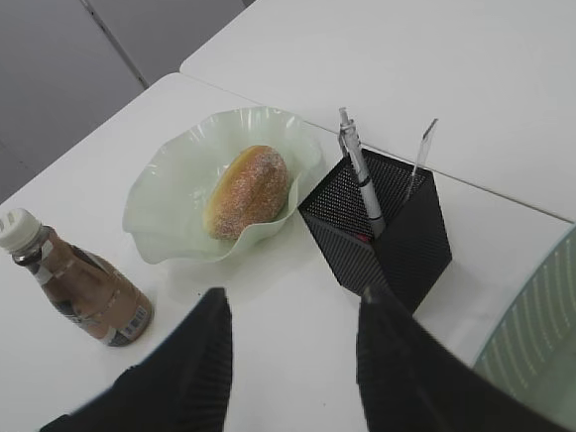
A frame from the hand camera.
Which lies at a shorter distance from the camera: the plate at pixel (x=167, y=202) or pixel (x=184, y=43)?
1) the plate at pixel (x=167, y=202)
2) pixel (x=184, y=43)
1) the plate at pixel (x=167, y=202)

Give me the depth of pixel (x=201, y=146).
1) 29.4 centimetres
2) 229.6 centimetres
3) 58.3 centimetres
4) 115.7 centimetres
3) 58.3 centimetres

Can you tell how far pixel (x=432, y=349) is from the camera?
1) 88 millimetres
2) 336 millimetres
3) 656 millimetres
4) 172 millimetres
1) 88 millimetres

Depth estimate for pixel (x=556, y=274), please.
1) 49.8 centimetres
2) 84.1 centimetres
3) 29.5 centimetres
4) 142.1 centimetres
3) 29.5 centimetres

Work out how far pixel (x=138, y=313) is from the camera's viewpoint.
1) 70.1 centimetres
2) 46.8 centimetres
2) 46.8 centimetres

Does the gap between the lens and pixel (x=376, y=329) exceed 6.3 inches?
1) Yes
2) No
2) No

